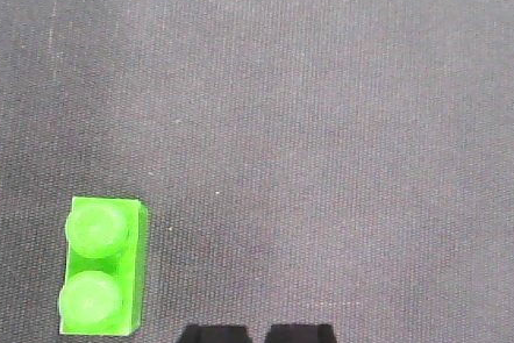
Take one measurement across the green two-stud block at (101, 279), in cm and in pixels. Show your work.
Physical span ≈ 5.9 cm
Opposite edges: (97, 335), (108, 197)
Span in pixels = √((108 − 97)² + (335 − 197)²) = 138 px
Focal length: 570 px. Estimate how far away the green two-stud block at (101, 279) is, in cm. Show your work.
Distance from the camera = focal length × physical span ÷ span in pixels = 570 × 5.9 ÷ 138 = 24.4 cm
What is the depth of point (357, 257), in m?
0.30
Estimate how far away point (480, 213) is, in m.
0.31
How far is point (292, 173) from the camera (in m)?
0.30
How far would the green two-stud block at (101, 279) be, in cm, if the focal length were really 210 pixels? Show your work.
Distance from the camera = focal length × physical span ÷ span in pixels = 210 × 5.9 ÷ 138 = 9.0 cm
